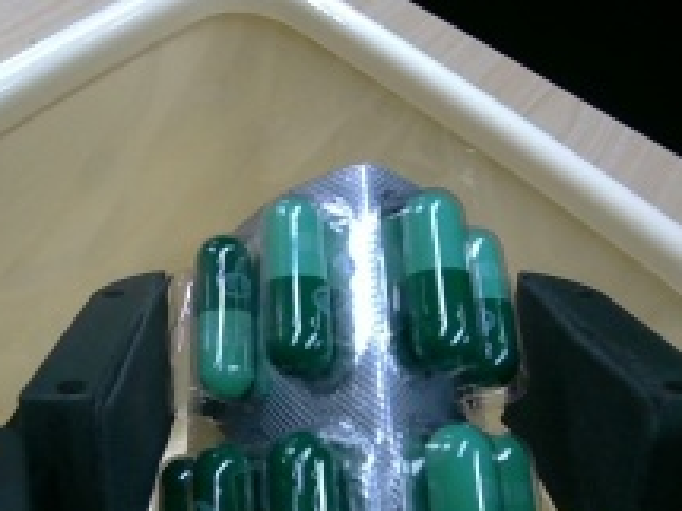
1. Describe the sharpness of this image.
Slightly soft and low-resolution
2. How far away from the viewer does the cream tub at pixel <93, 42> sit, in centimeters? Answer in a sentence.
In this image, the depth of the cream tub at pixel <93, 42> is roughly 14.7cm.
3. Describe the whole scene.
Two black gripper fingers sit on either side of shiny silver blister packaging holding two-tone green capsules. Beneath it is a cream-coloured tray with a raised rim, resting on a light wood-grain surface. The top right corner of the view is black.
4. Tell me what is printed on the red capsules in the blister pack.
The capsules are green, not red; their markings aren't legible.
